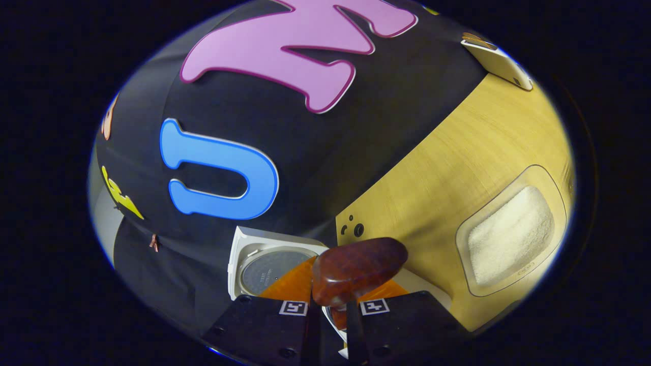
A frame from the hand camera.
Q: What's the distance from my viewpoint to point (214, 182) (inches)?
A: Around 11.8 inches.
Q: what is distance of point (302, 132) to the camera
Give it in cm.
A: 27.5 centimeters or so.
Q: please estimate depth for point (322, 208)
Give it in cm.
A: Maybe 53.5 centimeters.
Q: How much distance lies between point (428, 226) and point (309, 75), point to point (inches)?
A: Roughly 17.3 inches in a straight line.
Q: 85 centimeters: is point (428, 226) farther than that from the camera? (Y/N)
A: N
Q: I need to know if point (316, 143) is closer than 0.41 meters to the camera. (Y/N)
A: Y
